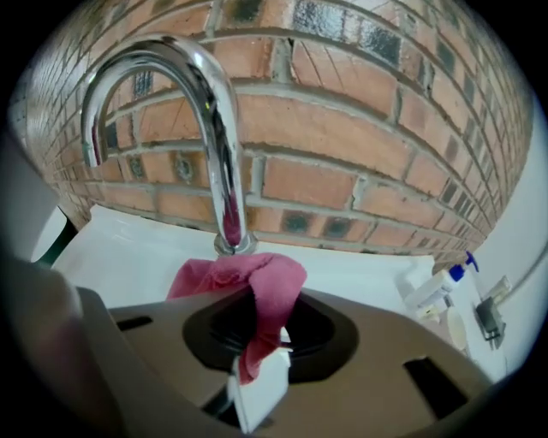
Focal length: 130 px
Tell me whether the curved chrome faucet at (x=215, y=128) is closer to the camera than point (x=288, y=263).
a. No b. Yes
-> b
